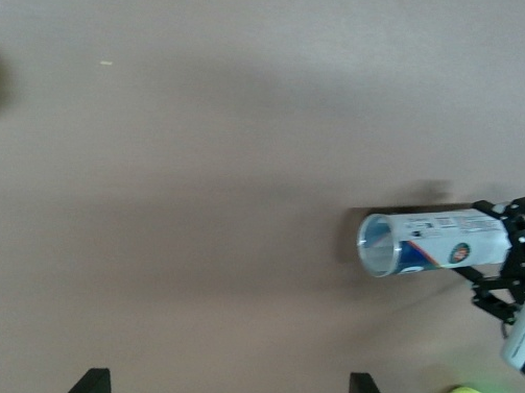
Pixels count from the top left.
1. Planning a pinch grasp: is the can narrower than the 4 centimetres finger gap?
No
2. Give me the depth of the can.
About 42.6 centimetres
